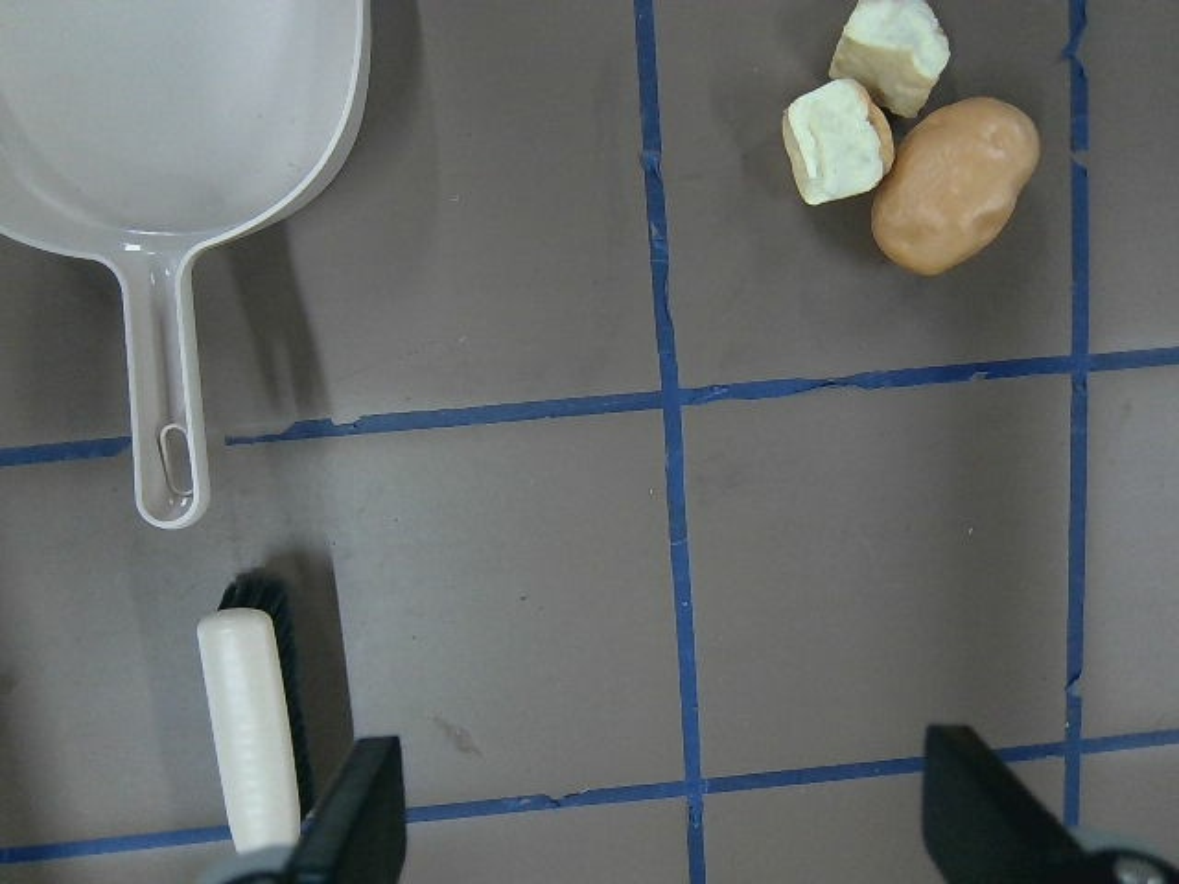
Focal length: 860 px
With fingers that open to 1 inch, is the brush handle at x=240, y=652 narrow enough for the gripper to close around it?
No
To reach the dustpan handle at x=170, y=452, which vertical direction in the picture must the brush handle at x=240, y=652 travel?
up
